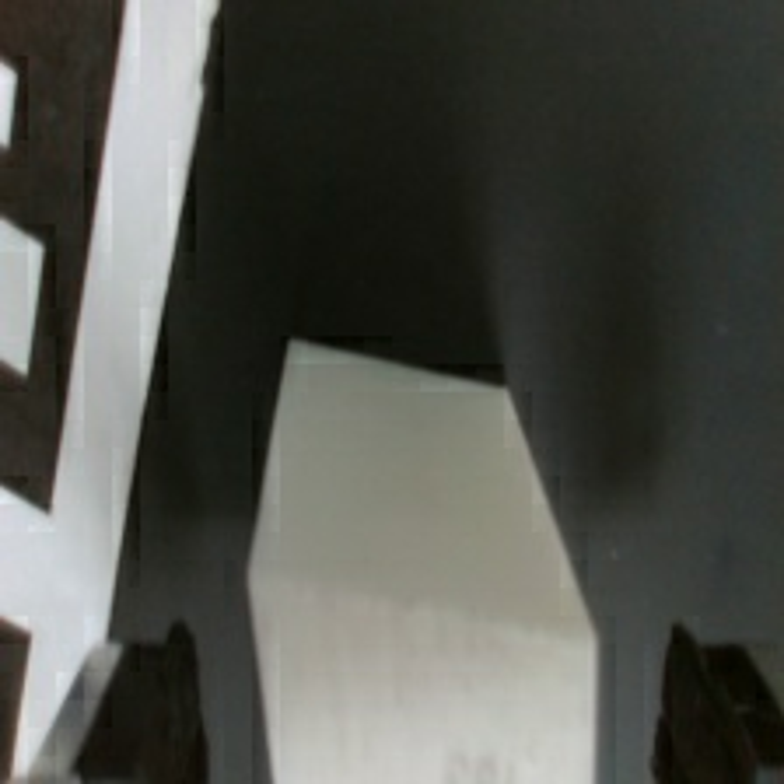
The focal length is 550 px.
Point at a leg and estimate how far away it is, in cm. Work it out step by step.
Position in the image: (404, 526)
Endpoints: (250, 561), (568, 561)
Apparent span = 568 - 250 = 318 px
Physical span ~ 3.5 cm
Distance = focal length * physical span / apparent span = 550 * 3.5 / 318 = 6.1 cm
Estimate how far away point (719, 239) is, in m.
0.089
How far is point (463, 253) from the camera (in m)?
0.086
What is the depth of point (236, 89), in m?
0.079
